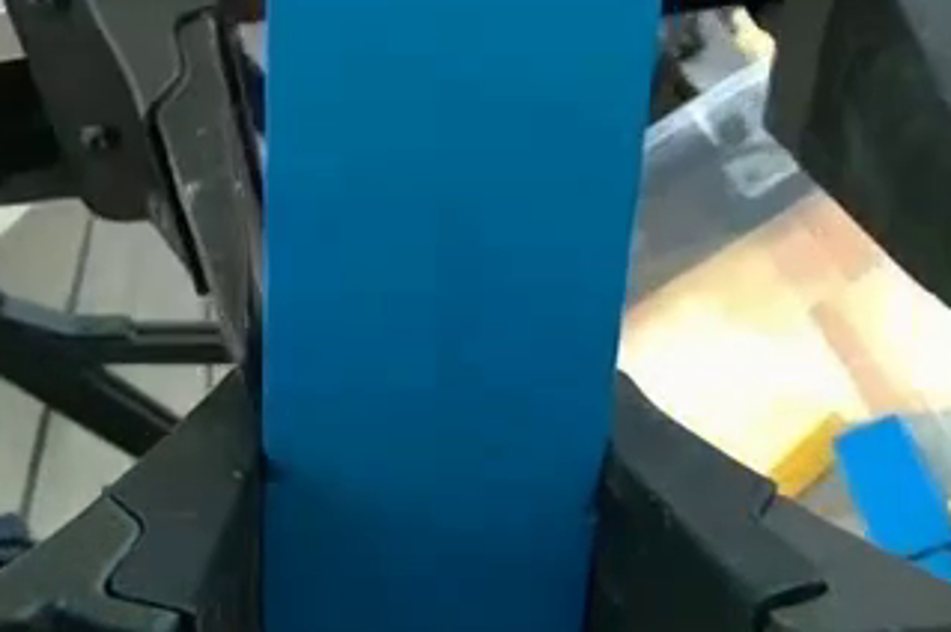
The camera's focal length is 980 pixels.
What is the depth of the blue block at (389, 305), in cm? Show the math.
Physical size ≈ 3.0 cm
Endpoints: (264, 300), (621, 316)
Apparent size = √((621 − 264)² + (316 − 300)²) = 357 px
Depth = focal length × physical size / apparent size = 980 × 3.0 / 357 = 8.2 cm
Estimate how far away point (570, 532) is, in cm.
8.8
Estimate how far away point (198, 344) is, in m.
0.620
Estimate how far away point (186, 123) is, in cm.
11.7
